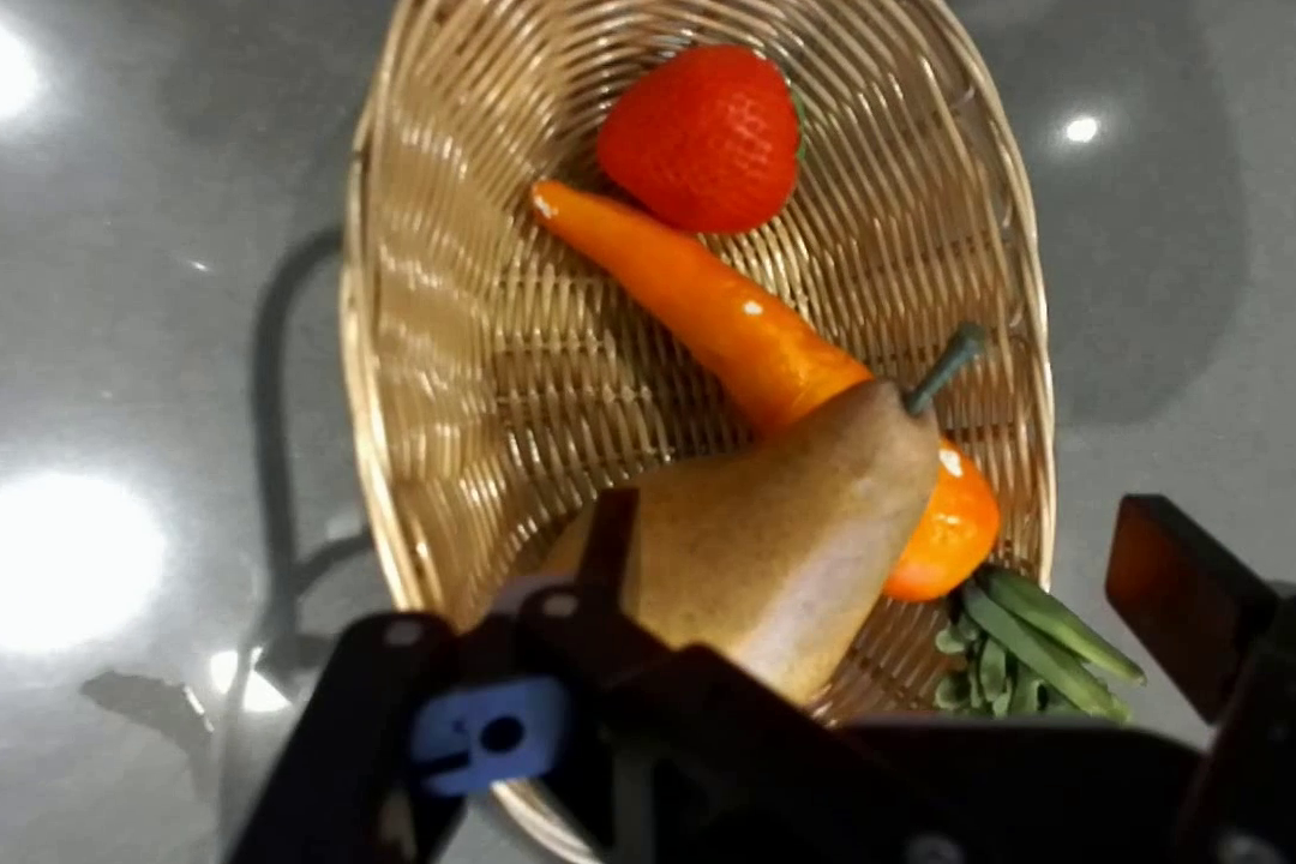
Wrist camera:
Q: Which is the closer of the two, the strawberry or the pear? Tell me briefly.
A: The pear is closer to the camera.
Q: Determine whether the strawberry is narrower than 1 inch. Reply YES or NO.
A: NO.
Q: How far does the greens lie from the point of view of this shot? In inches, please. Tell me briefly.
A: Around 8.0 inches.
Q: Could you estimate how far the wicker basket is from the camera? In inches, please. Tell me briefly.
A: Roughly 7.6 inches.
